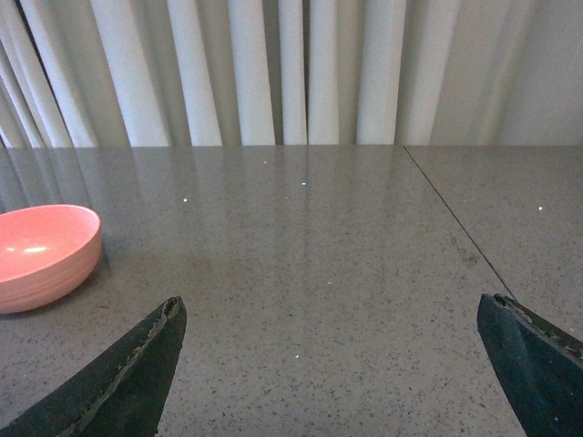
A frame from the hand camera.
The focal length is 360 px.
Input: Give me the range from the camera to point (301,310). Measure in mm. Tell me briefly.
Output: About 310 mm from the camera.
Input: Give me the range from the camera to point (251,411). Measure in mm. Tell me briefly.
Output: About 231 mm from the camera.
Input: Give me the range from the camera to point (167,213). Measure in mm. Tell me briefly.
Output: About 473 mm from the camera.
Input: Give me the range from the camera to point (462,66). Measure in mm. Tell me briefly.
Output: About 655 mm from the camera.
